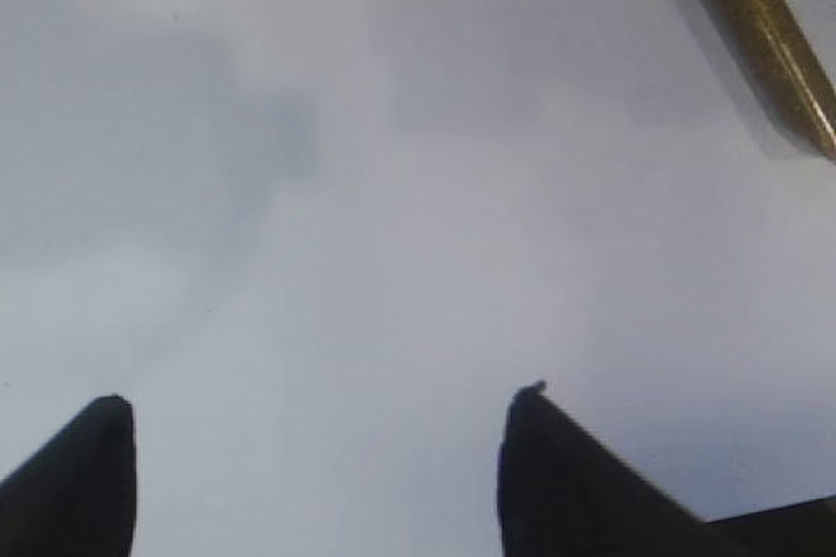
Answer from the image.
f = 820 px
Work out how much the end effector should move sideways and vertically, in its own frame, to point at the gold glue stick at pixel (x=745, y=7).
10.9 cm right; 5.2 cm up.
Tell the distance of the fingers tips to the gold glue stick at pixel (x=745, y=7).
16.8 cm.
